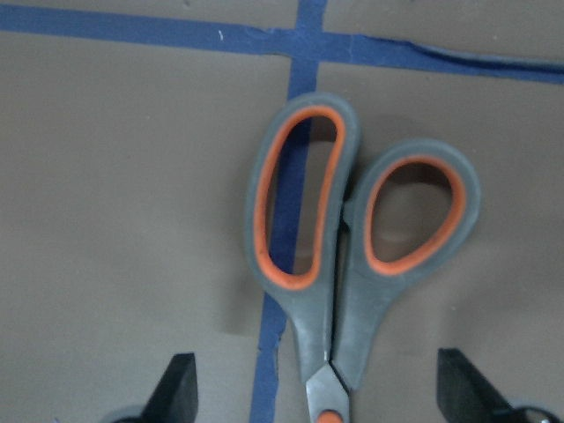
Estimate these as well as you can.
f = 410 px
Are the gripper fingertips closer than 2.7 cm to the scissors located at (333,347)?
Yes.
